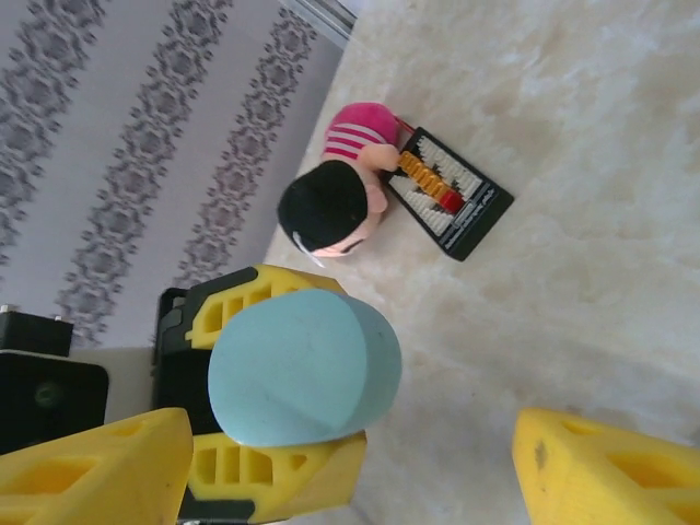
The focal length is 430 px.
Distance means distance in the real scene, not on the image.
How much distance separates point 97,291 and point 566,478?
65.1cm

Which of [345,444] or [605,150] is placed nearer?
[345,444]

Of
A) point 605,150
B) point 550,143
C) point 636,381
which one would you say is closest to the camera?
point 636,381

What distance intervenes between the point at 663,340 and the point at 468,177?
185 millimetres

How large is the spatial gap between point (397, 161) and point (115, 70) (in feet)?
1.347

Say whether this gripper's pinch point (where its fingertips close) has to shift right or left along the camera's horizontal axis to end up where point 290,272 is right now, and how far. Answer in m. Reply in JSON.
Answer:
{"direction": "left", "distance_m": 0.021}

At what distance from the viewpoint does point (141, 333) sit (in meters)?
0.636

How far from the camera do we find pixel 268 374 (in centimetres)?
11.6

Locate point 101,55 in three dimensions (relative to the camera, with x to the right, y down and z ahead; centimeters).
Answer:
(-32.1, -27.3, 54.9)

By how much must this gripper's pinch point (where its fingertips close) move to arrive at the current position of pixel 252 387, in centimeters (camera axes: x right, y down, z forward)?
(-2.8, -0.2, 2.5)

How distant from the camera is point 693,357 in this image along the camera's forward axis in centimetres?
21.8

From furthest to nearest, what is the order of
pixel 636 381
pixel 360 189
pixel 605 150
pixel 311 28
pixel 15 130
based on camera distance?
pixel 311 28
pixel 15 130
pixel 360 189
pixel 605 150
pixel 636 381

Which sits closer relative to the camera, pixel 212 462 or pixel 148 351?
pixel 212 462

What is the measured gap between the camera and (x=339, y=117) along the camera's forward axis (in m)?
0.464

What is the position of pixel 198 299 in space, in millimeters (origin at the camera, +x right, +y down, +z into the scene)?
(-59, 12, 167)

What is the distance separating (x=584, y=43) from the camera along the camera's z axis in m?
0.328

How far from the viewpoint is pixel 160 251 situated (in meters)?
0.631

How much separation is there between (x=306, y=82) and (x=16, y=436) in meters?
0.677

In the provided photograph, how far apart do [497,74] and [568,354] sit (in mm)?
262

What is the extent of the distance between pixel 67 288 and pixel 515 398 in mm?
573

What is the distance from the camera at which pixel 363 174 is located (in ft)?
1.390

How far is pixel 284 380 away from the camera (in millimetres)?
113

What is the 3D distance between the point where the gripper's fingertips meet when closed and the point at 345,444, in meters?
0.031

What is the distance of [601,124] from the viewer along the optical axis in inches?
11.70

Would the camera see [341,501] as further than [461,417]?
No

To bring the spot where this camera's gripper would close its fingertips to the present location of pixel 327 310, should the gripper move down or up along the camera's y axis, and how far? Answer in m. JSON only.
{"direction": "up", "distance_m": 0.024}

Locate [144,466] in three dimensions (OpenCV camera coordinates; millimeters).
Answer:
(-36, 35, 74)
